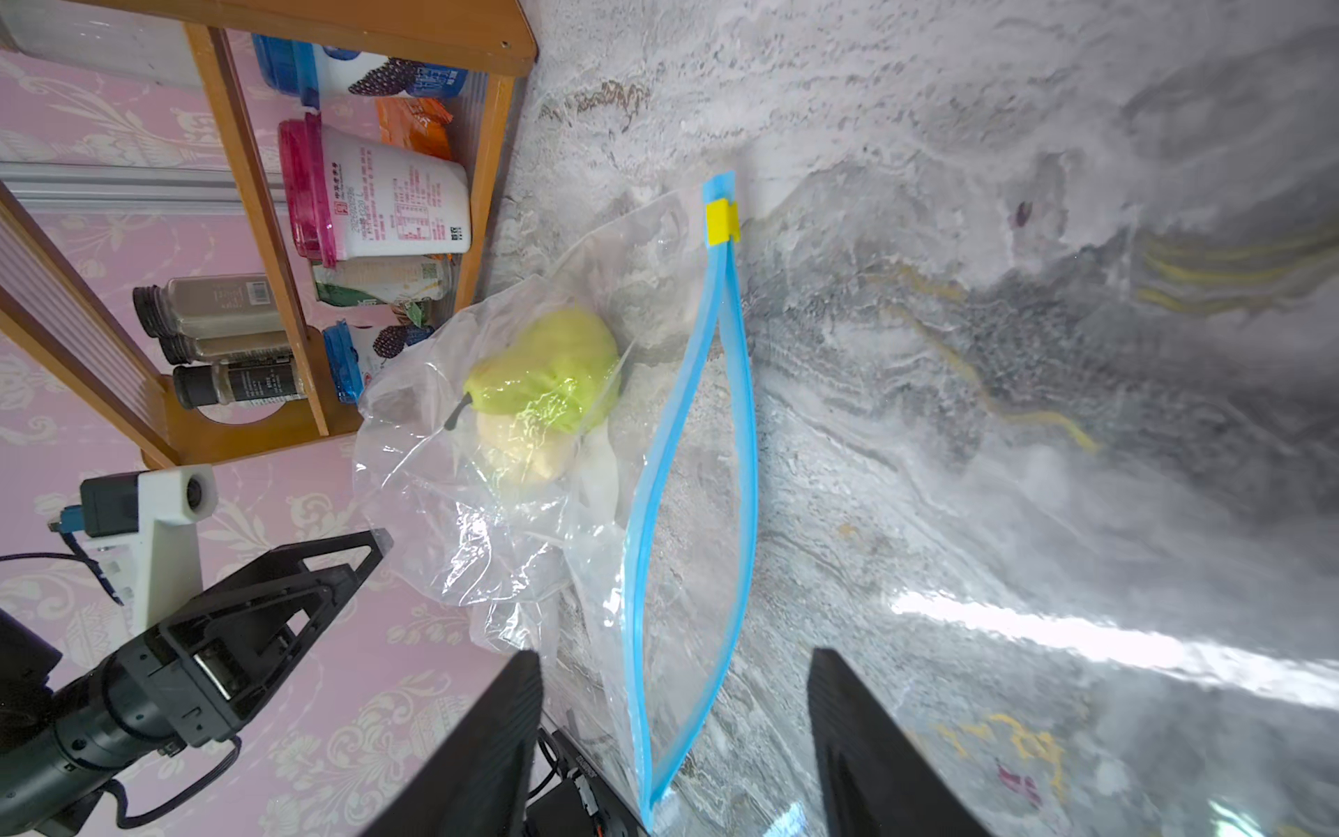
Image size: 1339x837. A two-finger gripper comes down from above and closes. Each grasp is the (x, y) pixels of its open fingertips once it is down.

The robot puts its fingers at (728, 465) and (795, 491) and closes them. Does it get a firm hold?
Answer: No

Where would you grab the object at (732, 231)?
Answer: [[697, 241], [775, 221]]

